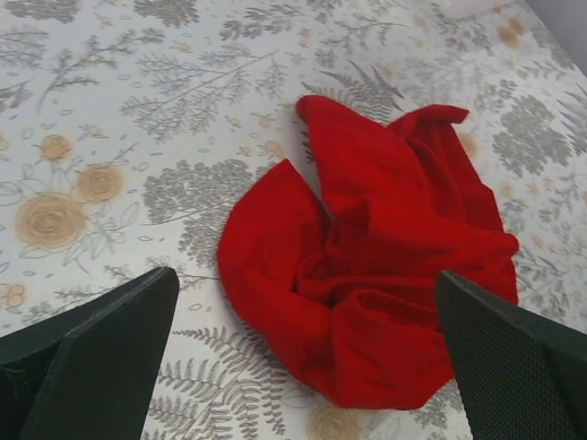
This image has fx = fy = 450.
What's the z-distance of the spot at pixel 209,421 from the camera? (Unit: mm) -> 279 mm, roughly.
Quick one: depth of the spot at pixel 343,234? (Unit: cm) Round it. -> 31 cm from the camera.
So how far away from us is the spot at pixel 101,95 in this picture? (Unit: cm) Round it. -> Estimated at 34 cm.
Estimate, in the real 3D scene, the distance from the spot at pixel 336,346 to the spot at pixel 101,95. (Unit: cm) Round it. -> Somewhere around 26 cm.
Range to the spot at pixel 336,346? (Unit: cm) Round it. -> 26 cm or so.
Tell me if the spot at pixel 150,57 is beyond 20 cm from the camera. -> yes
